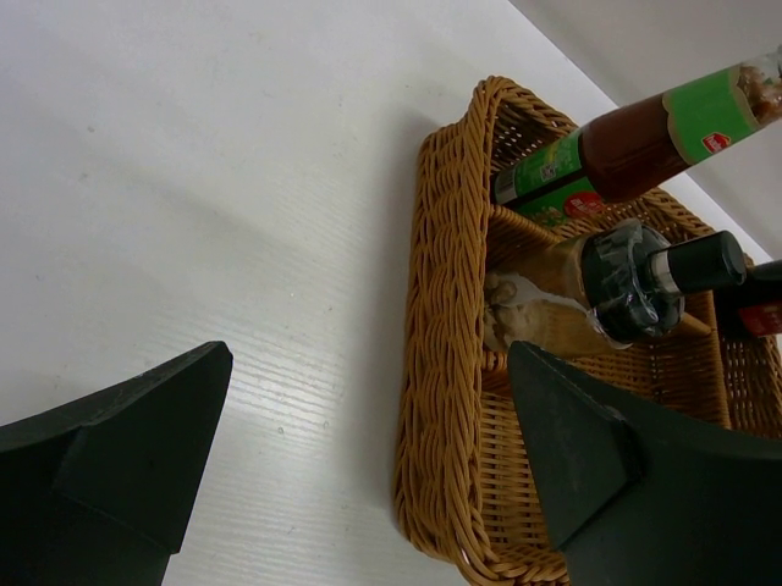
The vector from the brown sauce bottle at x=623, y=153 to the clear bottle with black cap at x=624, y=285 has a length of 85mm.
